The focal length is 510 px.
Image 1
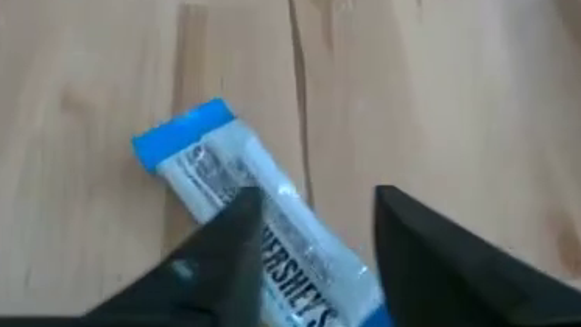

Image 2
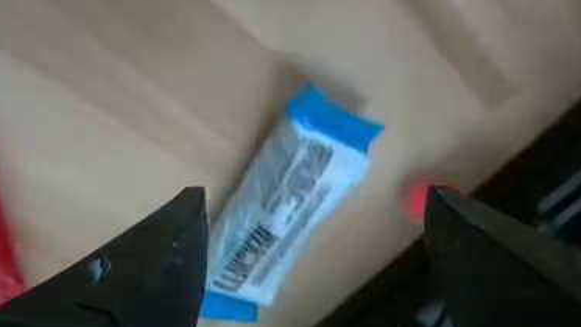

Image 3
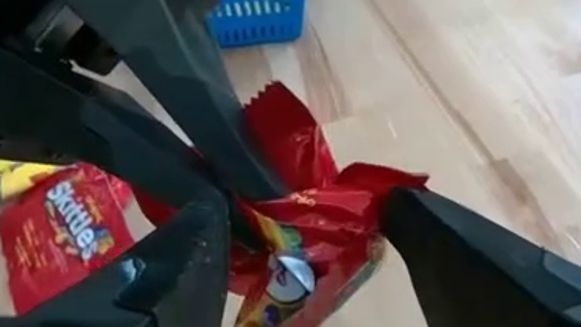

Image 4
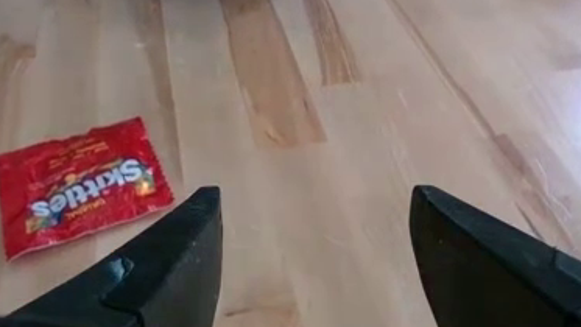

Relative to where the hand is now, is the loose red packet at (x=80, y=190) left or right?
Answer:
left
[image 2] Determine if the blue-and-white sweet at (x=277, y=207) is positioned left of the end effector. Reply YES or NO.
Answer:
YES.
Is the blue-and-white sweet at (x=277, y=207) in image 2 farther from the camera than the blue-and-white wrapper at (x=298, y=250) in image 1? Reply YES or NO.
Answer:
YES.
